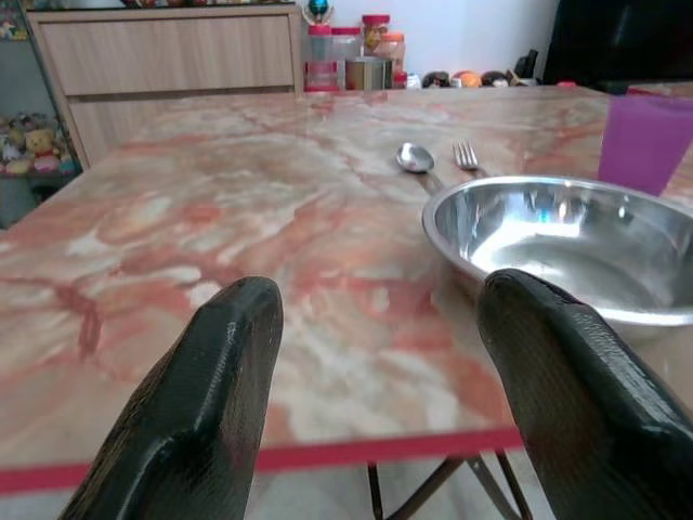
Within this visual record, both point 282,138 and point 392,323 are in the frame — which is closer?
point 392,323

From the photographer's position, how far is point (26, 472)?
7.14 inches

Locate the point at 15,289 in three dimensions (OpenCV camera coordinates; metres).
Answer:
(-0.222, 0.018, 0.291)

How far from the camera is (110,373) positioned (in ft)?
0.735

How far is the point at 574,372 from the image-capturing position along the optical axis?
6.5 cm

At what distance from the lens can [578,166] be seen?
48.3 centimetres

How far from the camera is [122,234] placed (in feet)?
1.176

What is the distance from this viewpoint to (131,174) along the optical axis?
0.492m

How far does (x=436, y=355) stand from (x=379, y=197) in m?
0.214

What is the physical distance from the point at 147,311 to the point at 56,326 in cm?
5.0

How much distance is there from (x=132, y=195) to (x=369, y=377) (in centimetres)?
33.5

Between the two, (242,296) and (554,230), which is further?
(554,230)

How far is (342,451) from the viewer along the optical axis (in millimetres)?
188

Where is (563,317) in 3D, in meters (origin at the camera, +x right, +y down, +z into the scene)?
(0.035, 0.009, 0.073)

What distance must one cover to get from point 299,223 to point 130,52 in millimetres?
868

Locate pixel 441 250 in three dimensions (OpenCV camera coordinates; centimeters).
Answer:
(4.9, -0.6, 24.3)

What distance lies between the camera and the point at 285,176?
472 mm

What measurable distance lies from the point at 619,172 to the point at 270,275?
12.35 inches

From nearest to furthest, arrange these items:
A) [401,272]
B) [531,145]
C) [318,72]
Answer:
[401,272]
[531,145]
[318,72]

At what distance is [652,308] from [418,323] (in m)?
0.132

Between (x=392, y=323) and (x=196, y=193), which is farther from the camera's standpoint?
(x=196, y=193)

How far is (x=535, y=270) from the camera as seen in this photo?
0.934ft

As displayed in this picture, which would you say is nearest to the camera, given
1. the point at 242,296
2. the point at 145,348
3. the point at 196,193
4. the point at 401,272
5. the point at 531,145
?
the point at 242,296
